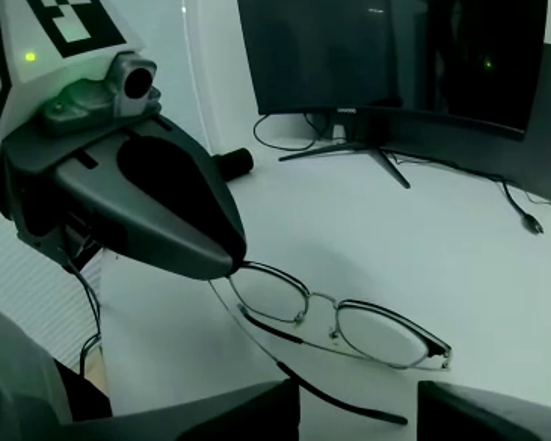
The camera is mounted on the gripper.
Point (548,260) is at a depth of 13 cm.
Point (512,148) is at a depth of 26 cm.
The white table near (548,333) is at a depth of 8 cm.
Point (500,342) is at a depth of 10 cm.
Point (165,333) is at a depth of 21 cm.
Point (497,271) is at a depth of 15 cm.
